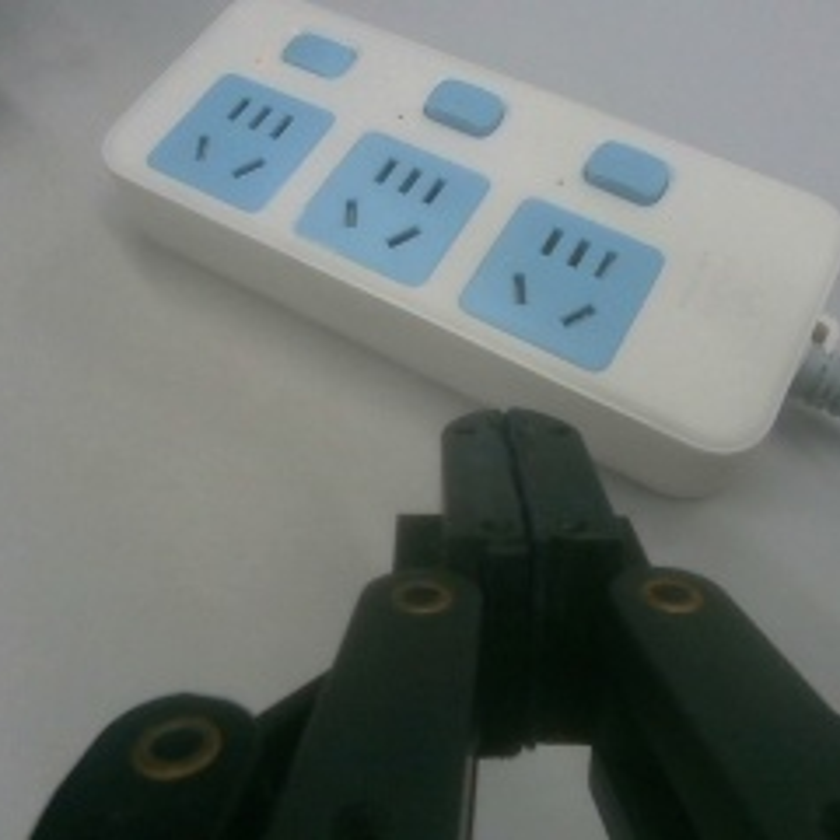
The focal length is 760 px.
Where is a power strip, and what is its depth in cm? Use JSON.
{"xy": [575, 267], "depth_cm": 16.3}
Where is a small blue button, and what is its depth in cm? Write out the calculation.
Position in the image: (624, 169)
Edge pixels: (592, 154), (664, 190)
Apparent span = √((664 − 592)² + (190 − 154)²) = 80 px
Real span ≈ 1.8 cm
Depth = focal length × real span / apparent span = 760 × 1.8 / 80 = 17.1 cm
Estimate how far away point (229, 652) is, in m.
0.161
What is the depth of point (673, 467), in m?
0.158
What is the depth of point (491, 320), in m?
0.158
